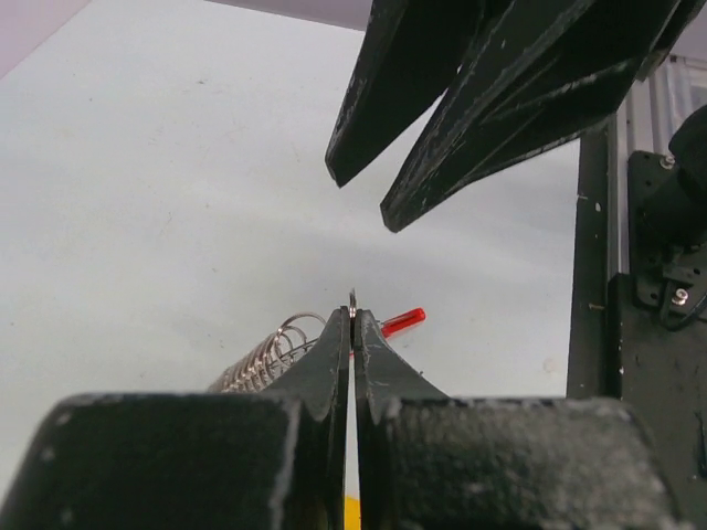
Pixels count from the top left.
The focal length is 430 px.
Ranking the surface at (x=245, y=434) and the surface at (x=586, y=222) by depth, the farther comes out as the surface at (x=586, y=222).
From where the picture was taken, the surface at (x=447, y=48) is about 13.3 cm away.
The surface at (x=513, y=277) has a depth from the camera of 40.6 cm.
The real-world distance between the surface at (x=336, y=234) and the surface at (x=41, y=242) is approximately 28.4 cm.
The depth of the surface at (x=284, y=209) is 43.8 cm.
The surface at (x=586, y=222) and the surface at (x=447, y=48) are 39.0 cm apart.
